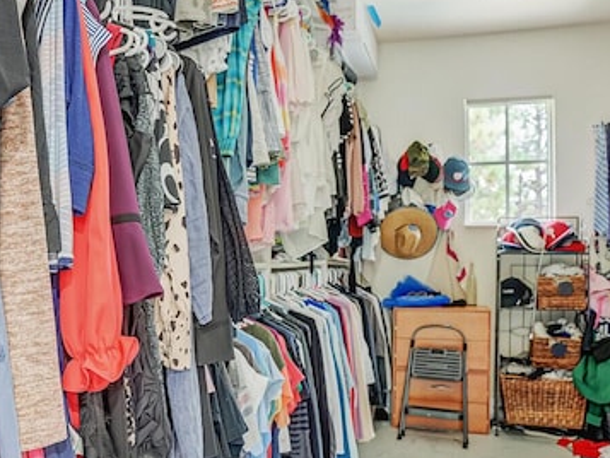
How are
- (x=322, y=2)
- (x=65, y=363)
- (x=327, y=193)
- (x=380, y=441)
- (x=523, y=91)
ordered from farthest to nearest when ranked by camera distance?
(x=523, y=91)
(x=380, y=441)
(x=322, y=2)
(x=327, y=193)
(x=65, y=363)

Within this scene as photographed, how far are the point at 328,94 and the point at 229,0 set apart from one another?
4.32 ft

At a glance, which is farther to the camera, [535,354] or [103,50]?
[535,354]

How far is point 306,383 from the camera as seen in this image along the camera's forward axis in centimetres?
199

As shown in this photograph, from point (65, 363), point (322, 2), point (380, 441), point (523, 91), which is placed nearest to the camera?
point (65, 363)

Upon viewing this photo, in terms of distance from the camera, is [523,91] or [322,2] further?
[523,91]

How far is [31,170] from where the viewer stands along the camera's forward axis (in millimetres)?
783

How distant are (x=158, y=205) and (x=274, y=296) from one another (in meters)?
1.28

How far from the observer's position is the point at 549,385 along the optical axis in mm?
3594

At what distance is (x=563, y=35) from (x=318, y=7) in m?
2.15

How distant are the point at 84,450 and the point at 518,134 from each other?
12.8 feet

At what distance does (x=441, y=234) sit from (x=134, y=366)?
11.2ft

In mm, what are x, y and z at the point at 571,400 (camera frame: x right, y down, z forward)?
(1655, 1071, 3554)

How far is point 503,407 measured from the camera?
372cm

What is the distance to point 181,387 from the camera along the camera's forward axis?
1.11 m

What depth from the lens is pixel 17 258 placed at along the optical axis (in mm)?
766

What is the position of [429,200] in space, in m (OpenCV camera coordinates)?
(0.90, -0.20, 4.22)

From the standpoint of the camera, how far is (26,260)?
2.52 feet

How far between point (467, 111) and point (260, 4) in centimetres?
285

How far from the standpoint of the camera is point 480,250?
4132 mm

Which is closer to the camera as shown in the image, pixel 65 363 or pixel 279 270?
pixel 65 363

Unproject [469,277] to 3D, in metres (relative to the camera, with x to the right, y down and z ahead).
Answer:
(1.15, 0.35, 4.03)

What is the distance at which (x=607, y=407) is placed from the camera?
11.5 ft
